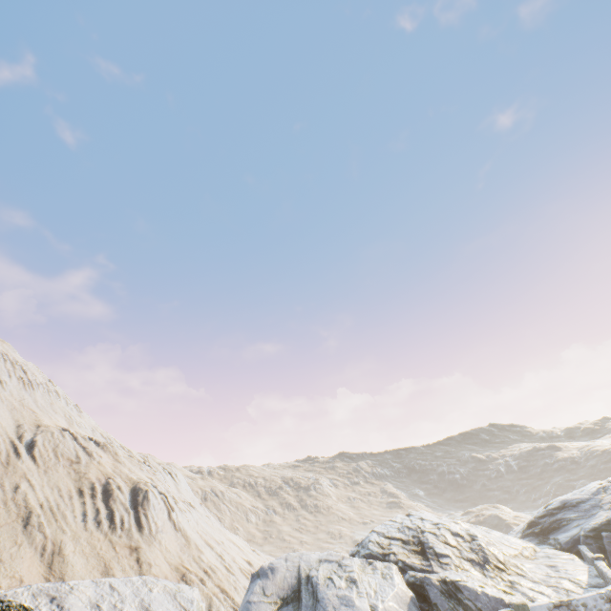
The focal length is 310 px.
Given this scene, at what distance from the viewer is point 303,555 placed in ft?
68.5

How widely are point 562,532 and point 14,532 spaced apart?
49.0m

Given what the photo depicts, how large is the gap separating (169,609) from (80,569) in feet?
65.9

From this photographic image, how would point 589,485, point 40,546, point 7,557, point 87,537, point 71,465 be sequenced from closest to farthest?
point 7,557 < point 40,546 < point 87,537 < point 589,485 < point 71,465

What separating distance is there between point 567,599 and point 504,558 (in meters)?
8.68

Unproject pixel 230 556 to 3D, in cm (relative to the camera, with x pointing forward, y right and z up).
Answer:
(3744, -918, -3071)

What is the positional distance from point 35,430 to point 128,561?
26.1 m

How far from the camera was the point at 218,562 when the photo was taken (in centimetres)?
3369

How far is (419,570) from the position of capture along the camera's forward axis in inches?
797

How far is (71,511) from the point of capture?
31.2 meters

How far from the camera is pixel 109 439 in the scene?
6112cm

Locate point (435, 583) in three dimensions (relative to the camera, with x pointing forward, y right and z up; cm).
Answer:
(1739, 742, -1584)

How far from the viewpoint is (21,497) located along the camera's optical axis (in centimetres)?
2989

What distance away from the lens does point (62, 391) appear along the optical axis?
2660 inches

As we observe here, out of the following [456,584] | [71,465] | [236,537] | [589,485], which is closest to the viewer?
[456,584]

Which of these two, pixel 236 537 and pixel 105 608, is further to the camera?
pixel 236 537

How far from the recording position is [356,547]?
25031 millimetres

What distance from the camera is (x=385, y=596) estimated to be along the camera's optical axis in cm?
1625

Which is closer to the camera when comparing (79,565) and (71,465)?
(79,565)

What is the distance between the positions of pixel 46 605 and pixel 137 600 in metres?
3.35

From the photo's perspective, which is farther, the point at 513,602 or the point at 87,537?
the point at 87,537

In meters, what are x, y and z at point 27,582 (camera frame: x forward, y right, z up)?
(22.78, -20.75, -20.68)

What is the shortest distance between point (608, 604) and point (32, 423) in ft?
200
